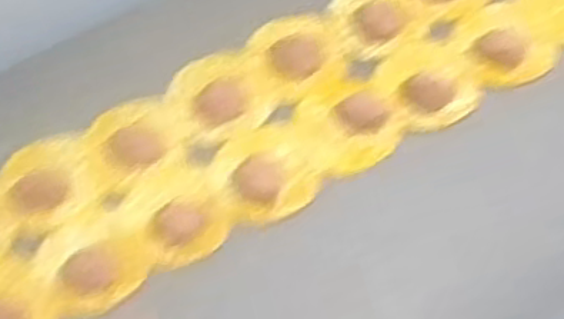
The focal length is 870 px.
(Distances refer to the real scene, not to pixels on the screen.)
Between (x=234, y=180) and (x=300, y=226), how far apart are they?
0.200 ft

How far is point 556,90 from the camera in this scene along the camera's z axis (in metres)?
0.676

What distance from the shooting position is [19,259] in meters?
0.653

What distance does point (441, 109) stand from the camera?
0.683 meters

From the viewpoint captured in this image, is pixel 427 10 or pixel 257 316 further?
pixel 427 10

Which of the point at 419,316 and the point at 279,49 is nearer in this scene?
the point at 419,316

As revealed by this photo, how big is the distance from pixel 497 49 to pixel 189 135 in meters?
0.255

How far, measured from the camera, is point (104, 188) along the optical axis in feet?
2.214

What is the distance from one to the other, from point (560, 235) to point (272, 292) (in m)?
0.221

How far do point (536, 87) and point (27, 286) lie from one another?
16.32 inches

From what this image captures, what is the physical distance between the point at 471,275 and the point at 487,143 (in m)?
0.102

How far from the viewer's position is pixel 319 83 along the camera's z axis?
27.75 inches

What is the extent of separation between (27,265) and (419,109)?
321 millimetres

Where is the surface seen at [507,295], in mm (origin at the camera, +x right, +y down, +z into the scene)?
(169, 102, 651)

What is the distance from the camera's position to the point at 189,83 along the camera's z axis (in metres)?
0.712

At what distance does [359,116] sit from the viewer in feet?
2.236

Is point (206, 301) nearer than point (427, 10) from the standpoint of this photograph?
Yes

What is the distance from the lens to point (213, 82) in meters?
0.710

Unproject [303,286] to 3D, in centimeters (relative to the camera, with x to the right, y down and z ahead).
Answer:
(1.6, 9.5, 65.2)

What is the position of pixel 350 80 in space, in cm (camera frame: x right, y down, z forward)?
(5.6, -6.4, 70.5)

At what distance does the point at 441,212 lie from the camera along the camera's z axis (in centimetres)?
66.6
